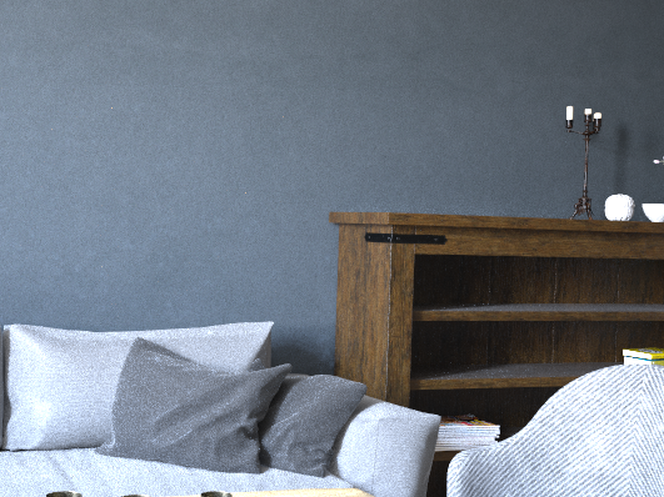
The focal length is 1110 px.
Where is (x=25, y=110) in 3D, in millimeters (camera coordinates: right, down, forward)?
(-999, -451, 3548)

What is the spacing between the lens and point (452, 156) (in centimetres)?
422

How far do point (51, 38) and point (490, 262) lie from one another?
182cm

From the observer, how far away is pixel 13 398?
3300mm

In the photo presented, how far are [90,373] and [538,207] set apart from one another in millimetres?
1963

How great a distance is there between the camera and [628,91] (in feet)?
14.9

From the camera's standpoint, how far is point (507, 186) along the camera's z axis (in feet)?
14.2

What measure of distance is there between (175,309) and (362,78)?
1085mm

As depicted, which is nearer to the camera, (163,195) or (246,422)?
(246,422)

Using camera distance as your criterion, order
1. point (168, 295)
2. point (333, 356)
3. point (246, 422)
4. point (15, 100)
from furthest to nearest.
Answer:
point (333, 356), point (168, 295), point (15, 100), point (246, 422)

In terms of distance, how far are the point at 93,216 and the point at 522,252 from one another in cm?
146

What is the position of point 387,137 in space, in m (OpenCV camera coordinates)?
(0.20, -0.41, 4.11)

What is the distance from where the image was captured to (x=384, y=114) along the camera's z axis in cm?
410

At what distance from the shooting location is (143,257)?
373cm

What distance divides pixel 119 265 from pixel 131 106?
1.76ft

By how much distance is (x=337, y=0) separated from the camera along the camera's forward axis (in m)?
4.00

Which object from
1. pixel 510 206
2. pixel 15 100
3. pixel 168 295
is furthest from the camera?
pixel 510 206

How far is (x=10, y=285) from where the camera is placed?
11.6 ft

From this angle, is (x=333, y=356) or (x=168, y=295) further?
(x=333, y=356)

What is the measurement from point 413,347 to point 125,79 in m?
1.44

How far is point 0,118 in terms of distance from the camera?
351 centimetres

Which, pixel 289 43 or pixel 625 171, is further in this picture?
pixel 625 171

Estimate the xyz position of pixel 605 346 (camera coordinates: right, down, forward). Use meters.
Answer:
(1.08, 0.39, 4.49)
